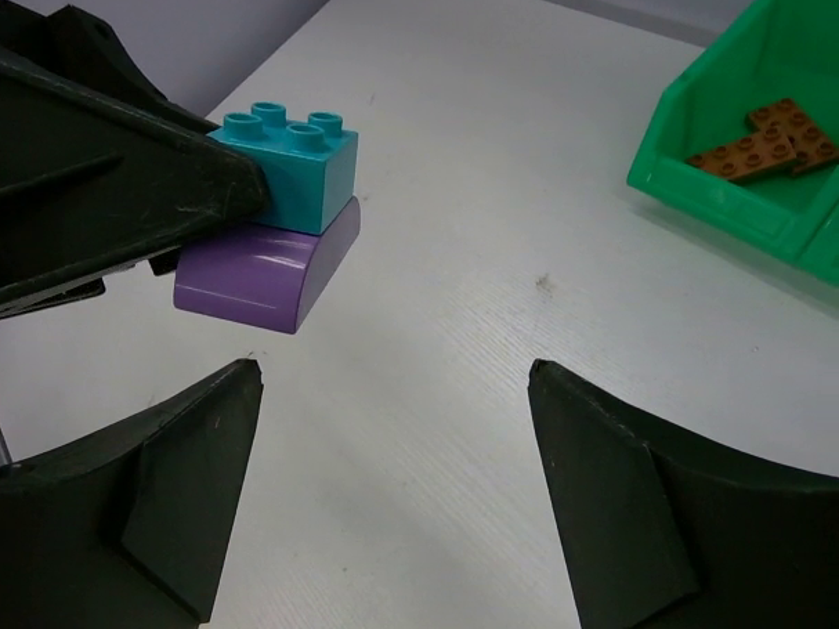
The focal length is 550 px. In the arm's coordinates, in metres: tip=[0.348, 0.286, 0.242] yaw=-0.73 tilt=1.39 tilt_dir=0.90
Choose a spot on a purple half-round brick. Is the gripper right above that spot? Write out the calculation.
Purple half-round brick: at (256, 275)
Going straight down, the gripper lands at: (517, 507)
Offset right in the image ≈ -0.020 m
Offset up in the image ≈ 0.010 m
Image right, in the arm's axes = (cos(yaw), sin(yaw)) = (cos(-0.73), sin(-0.73)) = (0.745, -0.667)
Image up, in the arm's axes = (-sin(yaw), cos(yaw)) = (0.667, 0.745)
Move = offset right × image right + offset up × image up = -0.020 × (0.745, -0.667) + 0.010 × (0.667, 0.745) = (-0.008, 0.021) m
Target = tip + move = (0.348, 0.286) + (-0.008, 0.021) = (0.340, 0.307) m
Distance to move = √((-0.008)² + 0.021²) = 0.022 m
Lined up (within 0.02 m)? 0.022 ≥ 0.02, so no
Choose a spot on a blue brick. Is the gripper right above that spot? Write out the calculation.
Blue brick: at (306, 159)
Going straight down, the gripper lands at: (517, 507)
Offset right in the image ≈ -0.004 m
Offset up in the image ≈ 0.033 m
Image right, in the arm's axes = (cos(yaw), sin(yaw)) = (cos(-0.73), sin(-0.73)) = (0.745, -0.667)
Image up, in the arm's axes = (-sin(yaw), cos(yaw)) = (0.667, 0.745)
Move = offset right × image right + offset up × image up = -0.004 × (0.745, -0.667) + 0.033 × (0.667, 0.745) = (0.019, 0.027) m
Target = tip + move = (0.348, 0.286) + (0.019, 0.027) = (0.367, 0.313) m
Distance to move = √(0.019² + 0.027²) = 0.033 m
Lined up (within 0.02 m)? 0.033 ≥ 0.02, so no
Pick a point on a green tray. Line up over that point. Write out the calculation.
Green tray: at (776, 54)
Going straight down, the gripper lands at: (517, 507)
Offset right in the image ≈ 0.234 m
Offset up in the image ≈ 0.308 m
Image right, in the arm's axes = (cos(yaw), sin(yaw)) = (cos(-0.73), sin(-0.73)) = (0.745, -0.667)
Image up, in the arm's axes = (-sin(yaw), cos(yaw)) = (0.667, 0.745)
Move = offset right × image right + offset up × image up = 0.234 × (0.745, -0.667) + 0.308 × (0.667, 0.745) = (0.380, 0.073) m
Target = tip + move = (0.348, 0.286) + (0.380, 0.073) = (0.728, 0.359) m
Distance to move = √(0.380² + 0.073²) = 0.387 m
Already lined up (within 0.02 m)? 0.387 ≥ 0.02, so no
